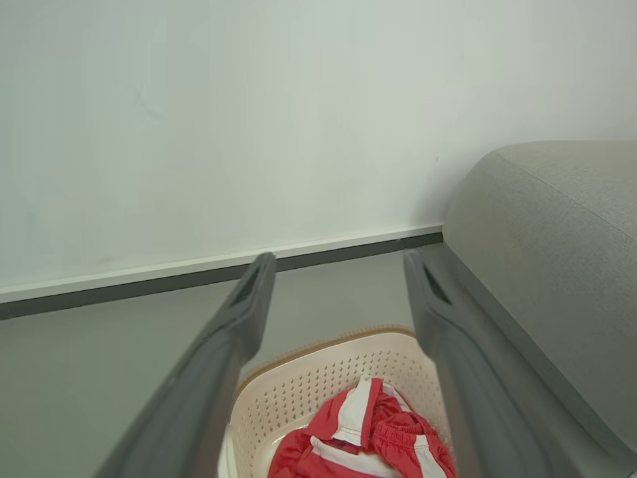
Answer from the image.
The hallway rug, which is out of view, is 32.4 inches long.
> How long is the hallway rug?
32.4 inches
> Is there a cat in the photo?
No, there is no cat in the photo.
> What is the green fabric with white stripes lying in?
The fabric with white stripes is red, not green, and it lies in a pale basket with small holes.
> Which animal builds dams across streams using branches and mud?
The beaver builds dams from branches and mud.
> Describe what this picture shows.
Two gray gripper fingers reach over a pale, perforated basket holding red and white fabric, with a white wall behind and a rounded gray object on the right.
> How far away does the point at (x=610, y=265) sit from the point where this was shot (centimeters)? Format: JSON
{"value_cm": 39.9}
